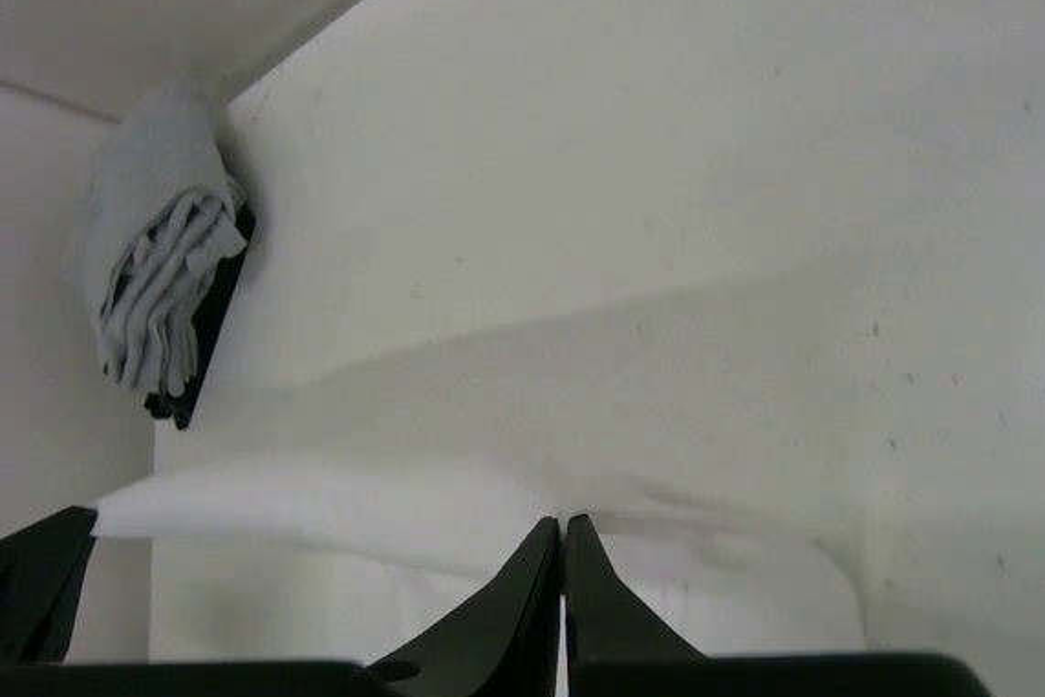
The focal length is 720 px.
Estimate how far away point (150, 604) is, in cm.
69.0
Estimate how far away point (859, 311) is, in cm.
25.2
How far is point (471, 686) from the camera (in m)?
0.07
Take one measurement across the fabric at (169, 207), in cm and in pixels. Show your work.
Physical span ≈ 23.1 cm
Opposite edges: (106, 373), (208, 106)
Span in pixels = sqrt((208 - 106)^2 + (373 - 106)^2) = 286 px
